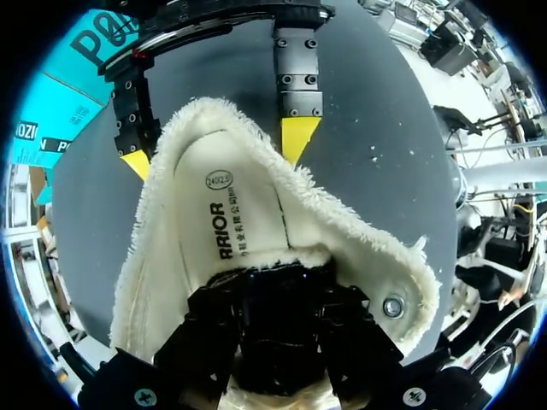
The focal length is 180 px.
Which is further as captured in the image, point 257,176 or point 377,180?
point 377,180

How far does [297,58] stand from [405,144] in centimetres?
12.3

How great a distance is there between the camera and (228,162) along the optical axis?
0.10 m

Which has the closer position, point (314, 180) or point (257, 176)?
point (257, 176)

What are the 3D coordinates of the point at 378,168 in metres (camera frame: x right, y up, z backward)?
(0.080, 0.033, -0.127)

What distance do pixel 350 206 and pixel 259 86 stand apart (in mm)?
120

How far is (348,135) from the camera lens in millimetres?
125

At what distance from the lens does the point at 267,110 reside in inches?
4.85

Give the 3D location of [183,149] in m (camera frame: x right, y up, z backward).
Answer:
(-0.058, 0.037, -0.095)

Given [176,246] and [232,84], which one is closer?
[176,246]

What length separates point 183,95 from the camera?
0.394 feet

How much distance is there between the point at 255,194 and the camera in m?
0.10

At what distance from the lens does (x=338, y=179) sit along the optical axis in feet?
0.41

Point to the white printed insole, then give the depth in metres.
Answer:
[224, 224], 0.100 metres

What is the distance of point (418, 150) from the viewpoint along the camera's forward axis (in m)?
0.13

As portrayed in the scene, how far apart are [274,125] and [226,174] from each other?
55mm

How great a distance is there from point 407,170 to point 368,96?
0.07 m

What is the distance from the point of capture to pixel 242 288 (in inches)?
3.33
